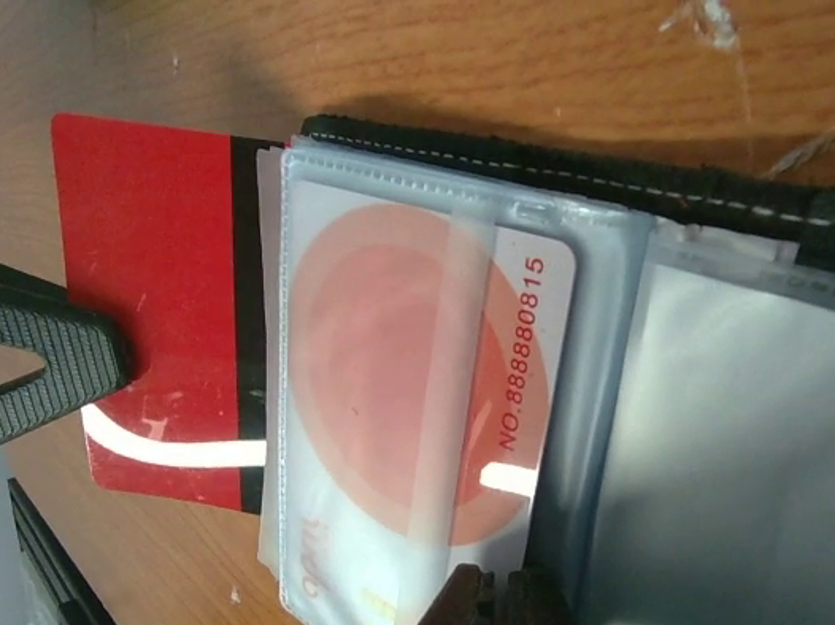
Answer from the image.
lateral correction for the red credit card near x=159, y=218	left
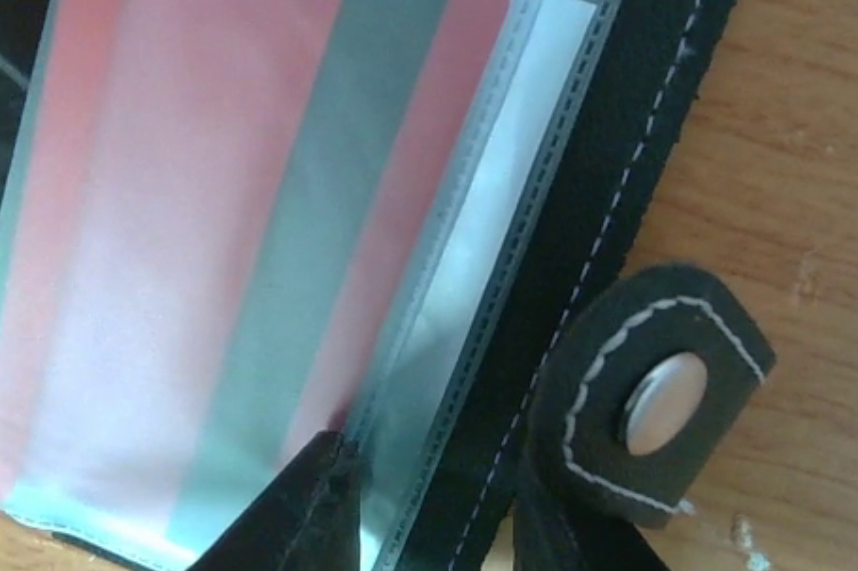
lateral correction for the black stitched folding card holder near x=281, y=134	left
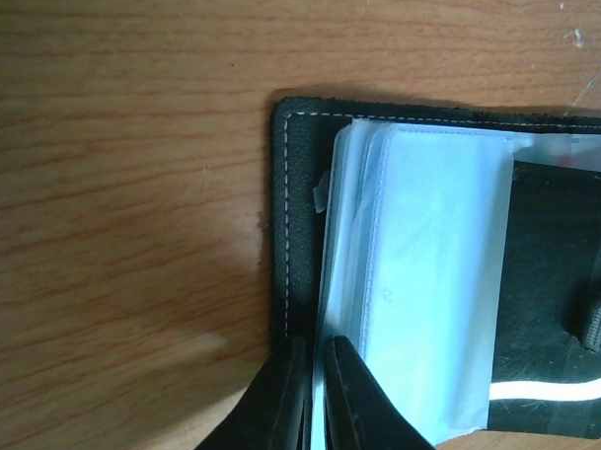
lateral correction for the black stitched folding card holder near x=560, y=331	right
